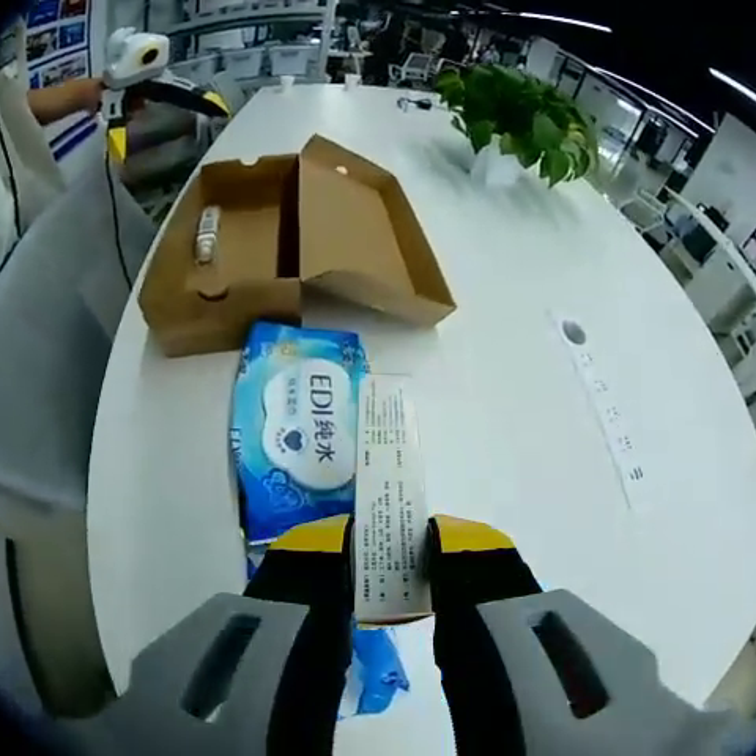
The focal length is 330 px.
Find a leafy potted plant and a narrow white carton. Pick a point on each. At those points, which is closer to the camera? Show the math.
Leafy potted plant: pixel (517, 111), depth ≈ 44.6 cm
Narrow white carton: pixel (391, 495), depth ≈ 11.9 cm
Depths: 11.9 < 44.6
Closer: narrow white carton
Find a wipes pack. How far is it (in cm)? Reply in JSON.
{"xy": [293, 426], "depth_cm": 24.0}
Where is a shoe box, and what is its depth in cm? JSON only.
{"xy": [281, 237], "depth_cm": 41.3}
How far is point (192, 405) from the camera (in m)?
0.28
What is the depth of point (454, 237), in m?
0.48
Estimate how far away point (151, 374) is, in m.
0.28
